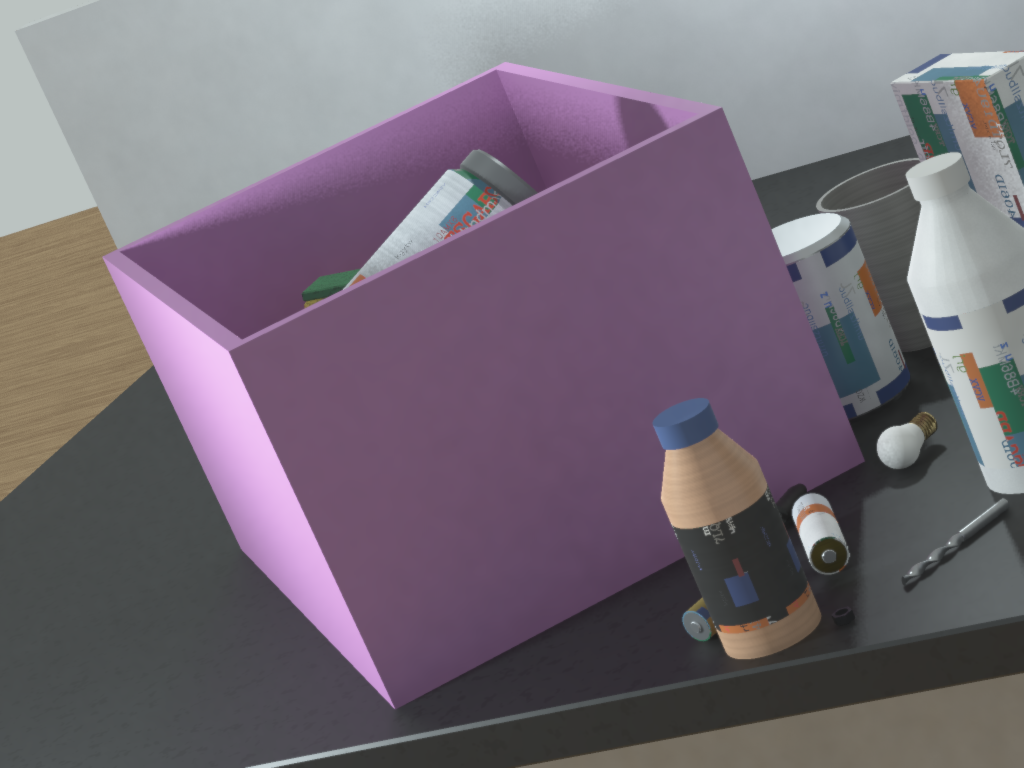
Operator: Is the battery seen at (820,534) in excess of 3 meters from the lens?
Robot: no
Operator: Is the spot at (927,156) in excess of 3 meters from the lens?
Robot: no
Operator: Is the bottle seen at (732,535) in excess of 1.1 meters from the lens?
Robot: yes
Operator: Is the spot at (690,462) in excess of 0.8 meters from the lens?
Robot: yes
